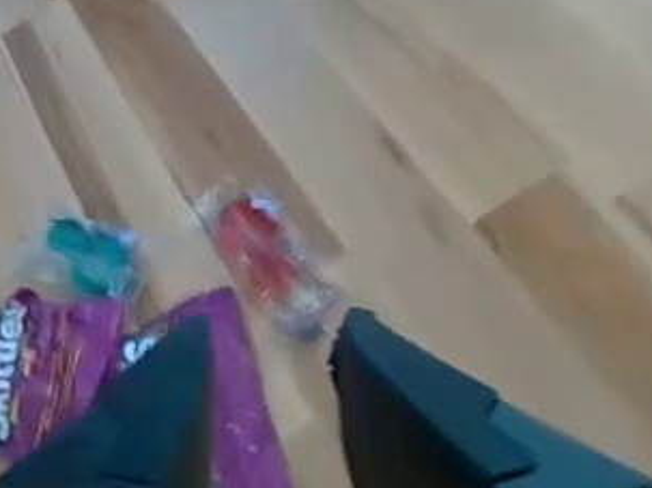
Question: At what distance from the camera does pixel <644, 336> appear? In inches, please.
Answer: 9.8 inches

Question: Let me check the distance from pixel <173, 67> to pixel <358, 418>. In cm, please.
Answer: 28.0 centimetres

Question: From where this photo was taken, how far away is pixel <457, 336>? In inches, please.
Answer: 10.3 inches

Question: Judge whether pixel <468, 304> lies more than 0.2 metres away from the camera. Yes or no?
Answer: yes

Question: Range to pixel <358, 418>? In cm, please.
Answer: 9.3 centimetres

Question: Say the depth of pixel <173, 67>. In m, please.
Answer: 0.338 metres

